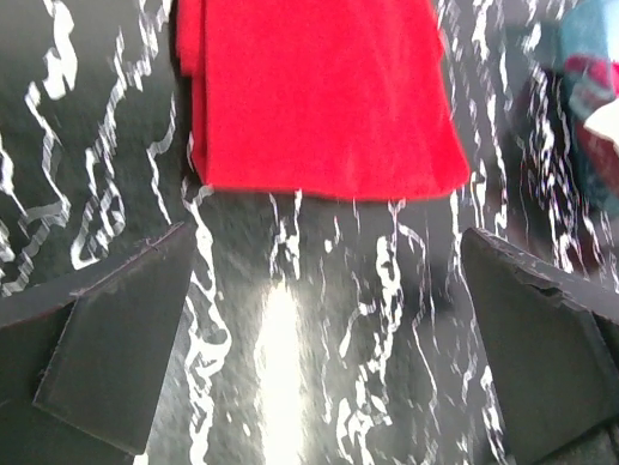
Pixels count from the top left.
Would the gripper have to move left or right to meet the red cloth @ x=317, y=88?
left
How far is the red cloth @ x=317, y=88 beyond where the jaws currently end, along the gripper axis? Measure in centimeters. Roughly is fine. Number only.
19
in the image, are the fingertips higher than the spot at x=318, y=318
yes
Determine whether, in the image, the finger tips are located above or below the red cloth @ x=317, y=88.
below
